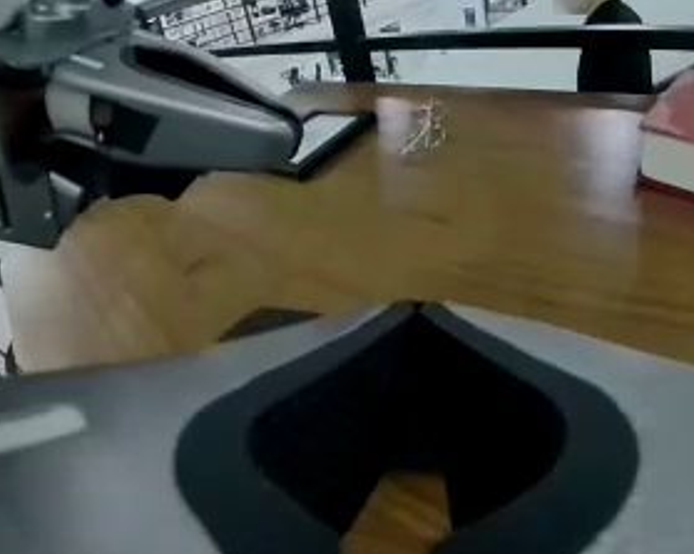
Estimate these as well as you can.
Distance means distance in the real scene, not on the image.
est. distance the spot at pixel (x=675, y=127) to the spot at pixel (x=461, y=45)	41.9 centimeters.
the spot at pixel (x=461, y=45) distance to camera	51.0 centimeters.
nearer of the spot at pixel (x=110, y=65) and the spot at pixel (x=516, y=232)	The spot at pixel (x=110, y=65).
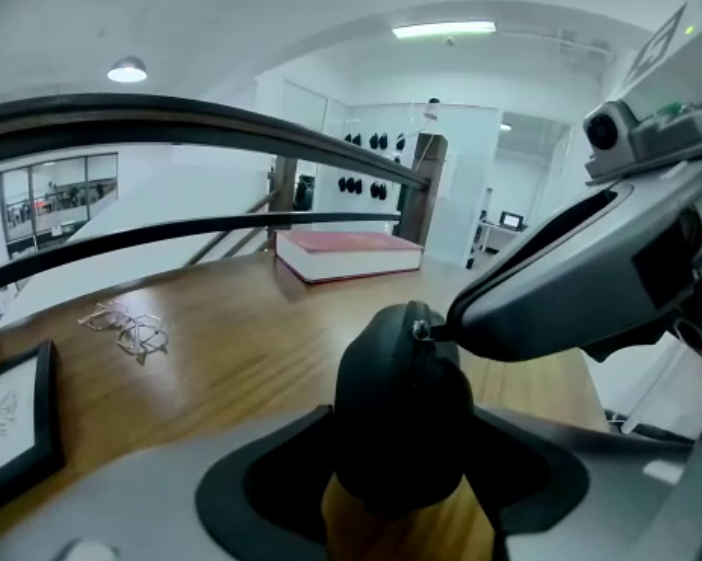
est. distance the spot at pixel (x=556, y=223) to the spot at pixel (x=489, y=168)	337.9 centimeters.
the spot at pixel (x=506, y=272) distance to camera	6.9 centimeters.
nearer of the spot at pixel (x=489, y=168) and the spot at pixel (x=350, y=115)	The spot at pixel (x=489, y=168).
